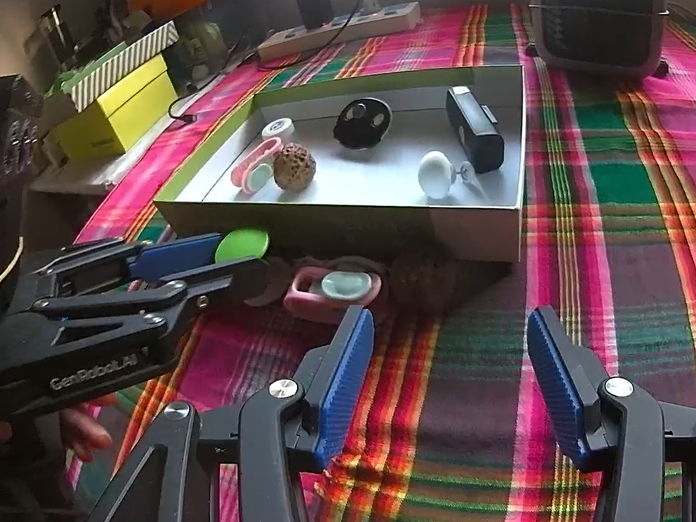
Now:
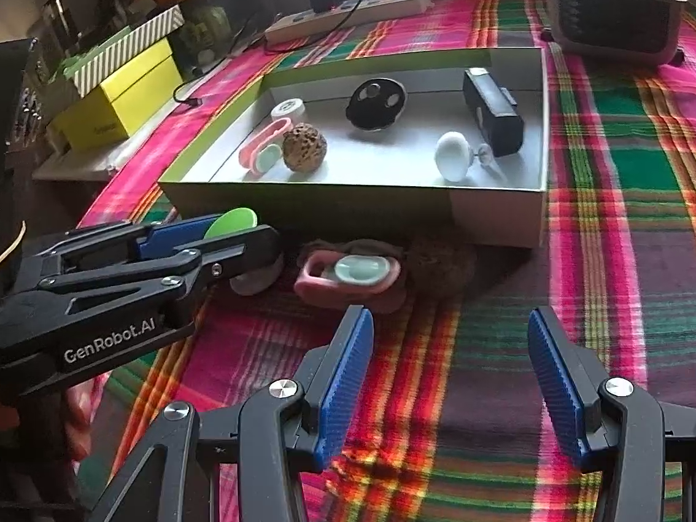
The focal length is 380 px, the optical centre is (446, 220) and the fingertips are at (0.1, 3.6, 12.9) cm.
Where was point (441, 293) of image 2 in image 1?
[421, 307]
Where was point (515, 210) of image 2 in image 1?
[494, 227]
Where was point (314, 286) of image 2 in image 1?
[302, 300]
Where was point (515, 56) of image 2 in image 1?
[497, 74]
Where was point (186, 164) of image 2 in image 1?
[180, 184]
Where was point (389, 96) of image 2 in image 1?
[375, 115]
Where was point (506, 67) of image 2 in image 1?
[488, 85]
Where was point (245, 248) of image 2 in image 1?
[233, 279]
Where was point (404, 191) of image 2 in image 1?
[387, 211]
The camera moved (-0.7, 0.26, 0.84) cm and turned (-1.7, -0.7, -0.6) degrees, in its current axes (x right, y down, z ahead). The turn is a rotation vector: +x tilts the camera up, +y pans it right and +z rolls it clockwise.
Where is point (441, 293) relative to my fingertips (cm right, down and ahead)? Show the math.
Same point in image 1: (421, 307)
Lens distortion: small
Corrected for the turn = (421, 307) rotated by (1.7, 0.7, 0.6) degrees = (425, 295)
Disparity in x = 425 - 441 = -16 px
Pixels from centre = 425 - 446 = -21 px
Depth = (focal length × move right - pixels from centre × move ahead) / disparity = (380 × (-0.7) - (-21) × 0.84) / (-16) = (-266 - (-17.64)) / (-16) = -248.36 / (-16) = 15.5 cm
Right of the camera = (x - centre x) × depth / focal length = (441 - 446) × 15.5 / 380 = -0.2 cm
Down from the camera = (y - centre y) × depth / focal length = (293 - 220) × 15.5 / 380 = 3.0 cm
Offset = (right, down, depth) - fingertips = (-0.2, 3.0, 15.5) - (0.1, 3.6, 12.9) = (-0.3, -0.6, 2.6) cm
Would closing now pinch that exact spot? no
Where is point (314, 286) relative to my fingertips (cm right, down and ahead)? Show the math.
Same point in image 1: (302, 300)
Lens distortion: small
Corrected for the turn = (302, 300) rotated by (1.7, 0.7, 0.6) degrees = (307, 286)
Disparity in x = 307 - 314 = -7 px, too small to triangulate
Estimated depth ≈ 14.8 cm
Right of the camera ≈ -5.4 cm
Down from the camera ≈ 2.7 cm
Offset = (right, down, depth) - fingertips = (-5.4, 2.7, 14.8) - (0.1, 3.6, 12.9) = (-5.5, -0.9, 1.9) cm
Would closing now pinch that exact spot? no
